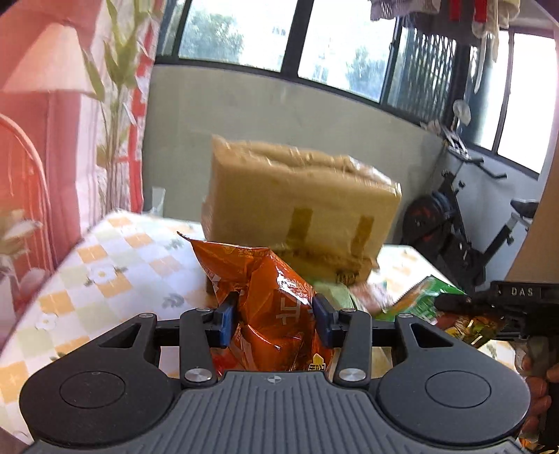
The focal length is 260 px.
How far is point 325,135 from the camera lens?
1.534 m

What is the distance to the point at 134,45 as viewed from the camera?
0.474 metres

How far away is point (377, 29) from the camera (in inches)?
52.31

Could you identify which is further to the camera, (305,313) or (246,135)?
(246,135)

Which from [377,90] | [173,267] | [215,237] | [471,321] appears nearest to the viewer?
[471,321]

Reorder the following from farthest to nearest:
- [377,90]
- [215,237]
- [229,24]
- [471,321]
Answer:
[377,90], [229,24], [215,237], [471,321]

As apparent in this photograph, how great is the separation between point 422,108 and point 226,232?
2.125 meters

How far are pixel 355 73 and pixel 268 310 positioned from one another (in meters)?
1.888

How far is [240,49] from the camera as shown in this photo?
1.296 m

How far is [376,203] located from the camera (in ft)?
1.253

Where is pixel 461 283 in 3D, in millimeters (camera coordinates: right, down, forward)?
(1126, 277, 1272)

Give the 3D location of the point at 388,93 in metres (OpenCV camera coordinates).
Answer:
(0.832, -1.058, 1.584)

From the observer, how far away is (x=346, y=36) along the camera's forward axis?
52.91 inches

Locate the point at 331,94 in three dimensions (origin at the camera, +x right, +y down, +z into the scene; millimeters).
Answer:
(343, -882, 1415)

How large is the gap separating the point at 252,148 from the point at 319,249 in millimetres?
240

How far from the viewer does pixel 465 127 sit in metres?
1.592

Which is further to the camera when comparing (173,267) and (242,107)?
(242,107)

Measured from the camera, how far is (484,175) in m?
1.341

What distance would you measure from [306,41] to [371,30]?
52.5 cm

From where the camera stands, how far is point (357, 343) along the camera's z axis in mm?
75

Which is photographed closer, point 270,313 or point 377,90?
point 270,313

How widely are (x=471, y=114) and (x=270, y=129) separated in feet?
5.548

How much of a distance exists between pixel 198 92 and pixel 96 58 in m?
1.017
